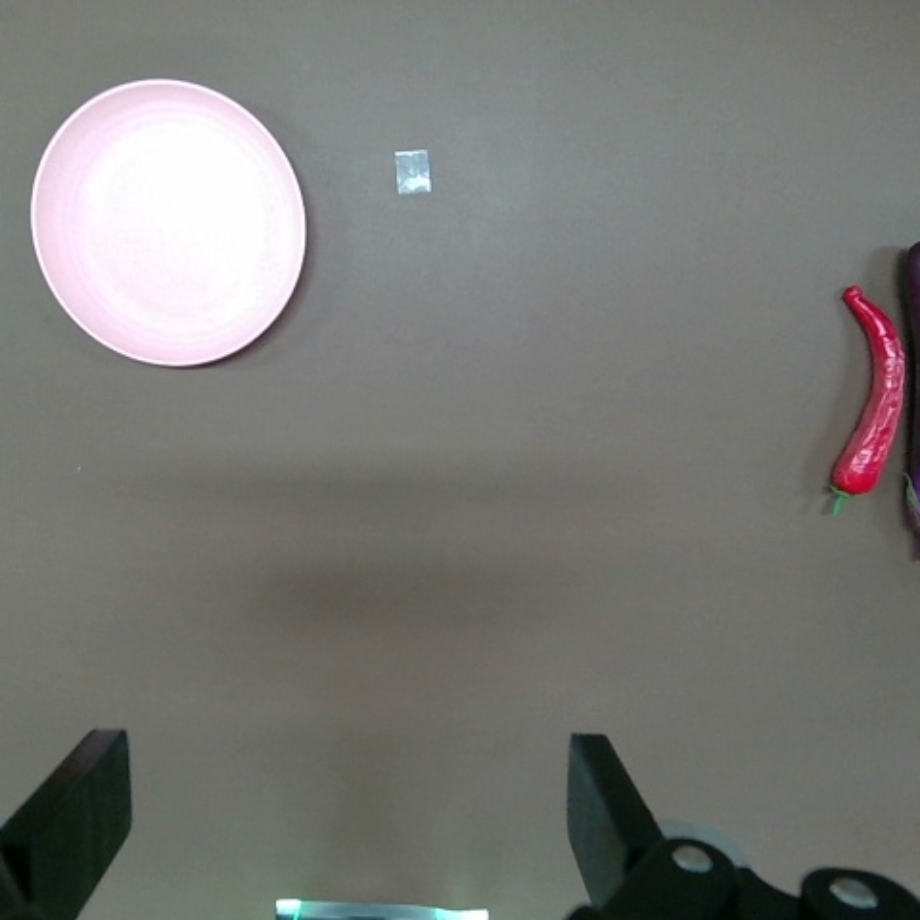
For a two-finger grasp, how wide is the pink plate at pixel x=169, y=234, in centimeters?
19.8cm
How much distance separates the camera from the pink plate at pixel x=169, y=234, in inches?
21.7in
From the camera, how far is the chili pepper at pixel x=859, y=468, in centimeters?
56.8cm
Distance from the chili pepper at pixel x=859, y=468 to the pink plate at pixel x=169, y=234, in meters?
0.554m
